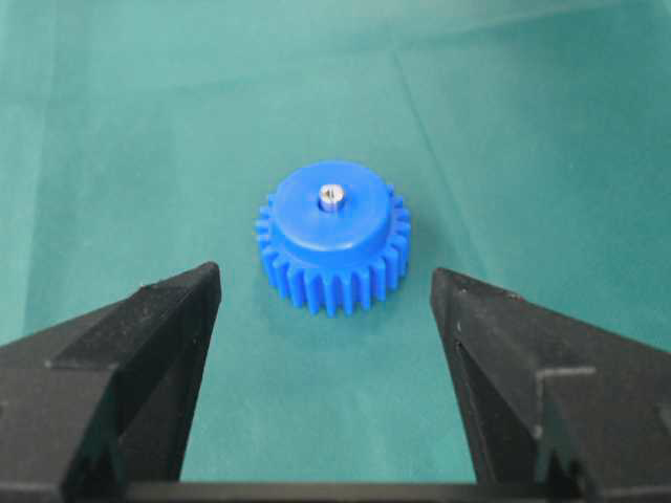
The small silver-grey metal pin at <332, 193> is less than 60 centimeters from camera, true?

Yes.

What's the range from the camera to pixel <139, 263>? Give it in cm.

37.8 centimeters.

So how far away from us is pixel <339, 231> in this picture? Give it in cm.

32.7 centimeters.

I'm trying to figure out if pixel <600, 371> or pixel <367, 216> is closer to the camera. Which?

Pixel <600, 371>.

